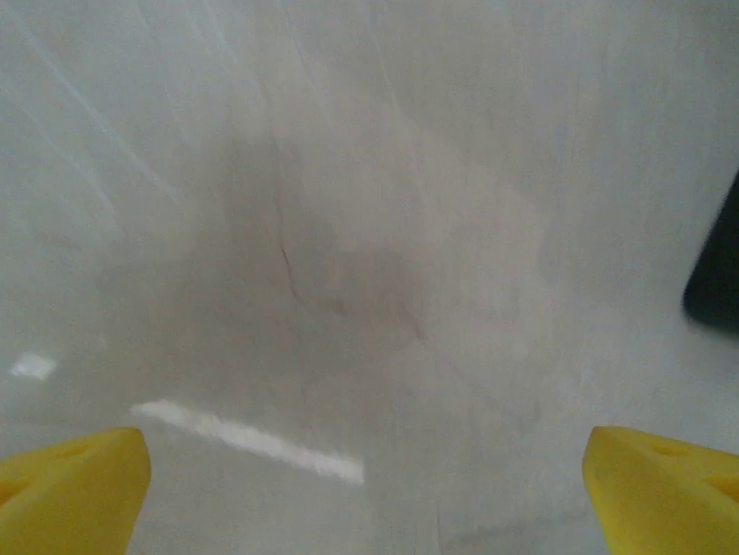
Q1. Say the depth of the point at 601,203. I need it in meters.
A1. It's 0.147 meters away.

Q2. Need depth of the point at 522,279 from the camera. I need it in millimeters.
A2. It's 145 millimeters away.

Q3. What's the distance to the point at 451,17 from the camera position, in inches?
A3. Approximately 4.8 inches.

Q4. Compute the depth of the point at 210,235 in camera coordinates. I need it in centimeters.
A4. Roughly 11.9 centimeters.

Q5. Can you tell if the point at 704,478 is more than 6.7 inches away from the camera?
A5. Nope

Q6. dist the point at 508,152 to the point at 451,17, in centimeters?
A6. Somewhere around 4.0 centimeters.

